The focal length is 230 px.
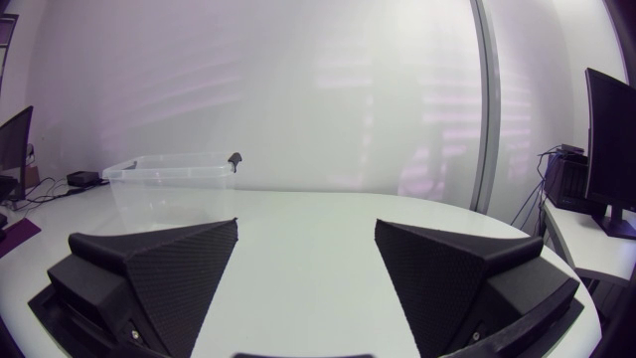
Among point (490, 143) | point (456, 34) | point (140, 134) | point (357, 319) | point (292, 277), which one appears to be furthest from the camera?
point (140, 134)

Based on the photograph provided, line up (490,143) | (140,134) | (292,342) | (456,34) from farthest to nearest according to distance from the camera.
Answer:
(140,134) > (456,34) > (490,143) > (292,342)

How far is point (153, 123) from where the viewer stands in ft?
2.58

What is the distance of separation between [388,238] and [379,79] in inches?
29.79

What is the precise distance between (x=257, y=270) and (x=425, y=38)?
0.93 m

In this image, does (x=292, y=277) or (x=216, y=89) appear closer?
(x=292, y=277)

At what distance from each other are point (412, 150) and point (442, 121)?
175 millimetres

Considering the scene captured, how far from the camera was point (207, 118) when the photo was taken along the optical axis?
2.555ft

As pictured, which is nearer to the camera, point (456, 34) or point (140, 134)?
point (456, 34)

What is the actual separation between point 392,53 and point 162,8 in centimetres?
101.5

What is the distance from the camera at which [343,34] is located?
70.2 centimetres

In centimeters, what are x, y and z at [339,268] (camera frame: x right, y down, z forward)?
(5.4, 17.9, 37.4)

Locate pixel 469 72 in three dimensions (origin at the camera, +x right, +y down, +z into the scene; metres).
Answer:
(0.668, -0.398, 0.706)

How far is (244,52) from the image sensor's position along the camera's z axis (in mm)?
724

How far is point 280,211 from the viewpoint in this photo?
62.6 centimetres

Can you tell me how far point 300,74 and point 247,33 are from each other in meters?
0.26

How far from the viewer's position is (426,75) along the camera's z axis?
0.72 m

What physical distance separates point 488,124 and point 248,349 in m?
0.78

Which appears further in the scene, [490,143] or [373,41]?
[373,41]

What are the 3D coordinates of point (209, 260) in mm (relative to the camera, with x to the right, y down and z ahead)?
(-40, 37, 79)

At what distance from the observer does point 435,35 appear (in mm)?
681

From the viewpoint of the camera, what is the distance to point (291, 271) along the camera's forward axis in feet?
1.19

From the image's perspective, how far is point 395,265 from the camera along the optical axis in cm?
8.8
